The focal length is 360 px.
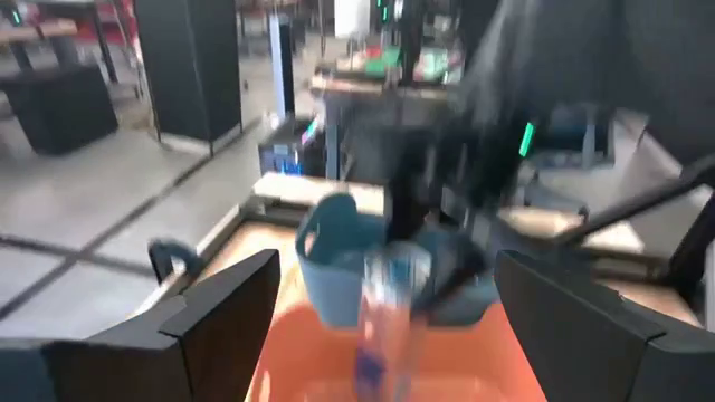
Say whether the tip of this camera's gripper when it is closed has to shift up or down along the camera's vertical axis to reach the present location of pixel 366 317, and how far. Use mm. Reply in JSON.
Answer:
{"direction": "down", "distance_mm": 67}

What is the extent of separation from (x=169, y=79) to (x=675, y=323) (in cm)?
321.7

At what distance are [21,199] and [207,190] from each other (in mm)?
1090

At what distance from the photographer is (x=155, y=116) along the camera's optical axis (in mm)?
2965

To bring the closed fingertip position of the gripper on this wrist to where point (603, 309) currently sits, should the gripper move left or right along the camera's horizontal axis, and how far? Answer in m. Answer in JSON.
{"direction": "right", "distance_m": 0.036}

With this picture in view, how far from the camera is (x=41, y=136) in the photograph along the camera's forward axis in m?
2.629

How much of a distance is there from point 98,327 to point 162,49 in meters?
2.041

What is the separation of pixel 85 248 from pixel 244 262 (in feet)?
7.472

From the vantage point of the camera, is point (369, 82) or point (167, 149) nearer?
point (369, 82)

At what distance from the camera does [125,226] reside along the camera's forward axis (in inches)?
80.40

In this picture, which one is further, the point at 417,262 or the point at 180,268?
the point at 180,268

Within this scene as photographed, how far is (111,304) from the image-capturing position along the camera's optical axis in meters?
1.575

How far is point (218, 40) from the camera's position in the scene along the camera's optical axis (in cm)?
273.8

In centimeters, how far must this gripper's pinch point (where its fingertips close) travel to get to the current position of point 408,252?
16.6

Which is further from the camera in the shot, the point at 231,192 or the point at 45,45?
the point at 45,45

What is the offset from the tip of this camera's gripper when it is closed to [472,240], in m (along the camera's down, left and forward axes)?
(0.001, -0.051, 0.089)

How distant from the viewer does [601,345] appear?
0.067m

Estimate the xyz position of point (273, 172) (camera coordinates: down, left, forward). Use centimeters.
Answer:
(-15.6, 42.7, 178.4)

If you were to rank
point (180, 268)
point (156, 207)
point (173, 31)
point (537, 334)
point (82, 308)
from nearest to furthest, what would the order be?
point (537, 334), point (180, 268), point (82, 308), point (156, 207), point (173, 31)

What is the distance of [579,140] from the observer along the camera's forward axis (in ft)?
5.473

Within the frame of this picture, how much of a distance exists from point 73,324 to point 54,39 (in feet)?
8.594

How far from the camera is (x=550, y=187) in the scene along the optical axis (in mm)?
2140

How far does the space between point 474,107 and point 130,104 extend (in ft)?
13.909

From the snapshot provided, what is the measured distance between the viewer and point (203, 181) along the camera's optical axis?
2.508m

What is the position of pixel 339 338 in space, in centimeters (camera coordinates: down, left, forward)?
(14.8, 2.3, 39.7)

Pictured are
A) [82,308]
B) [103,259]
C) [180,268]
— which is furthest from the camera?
[103,259]

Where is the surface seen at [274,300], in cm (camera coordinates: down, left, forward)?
(2.7, 2.4, 10.1)
